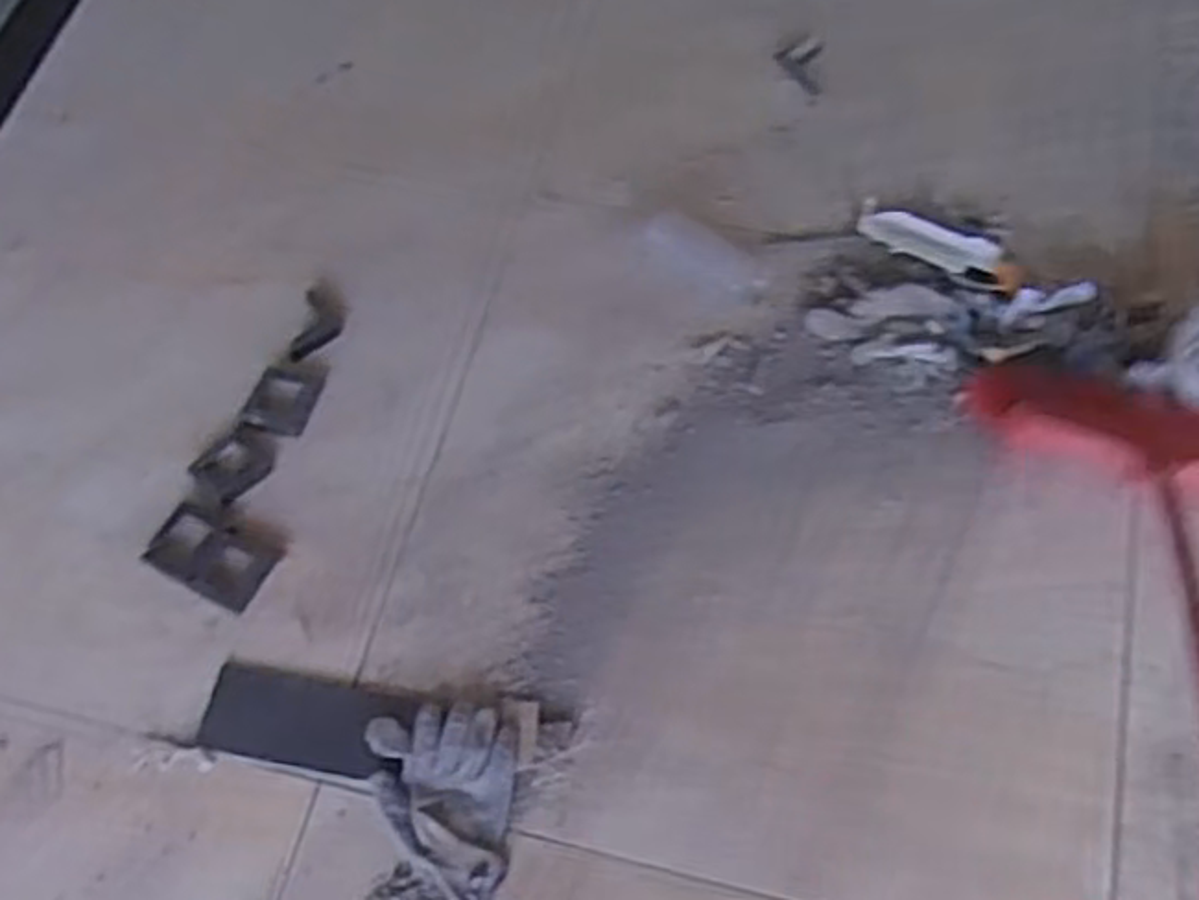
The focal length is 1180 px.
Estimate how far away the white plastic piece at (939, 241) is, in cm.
143.6
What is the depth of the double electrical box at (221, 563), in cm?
135.4
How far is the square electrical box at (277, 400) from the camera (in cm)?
142.2
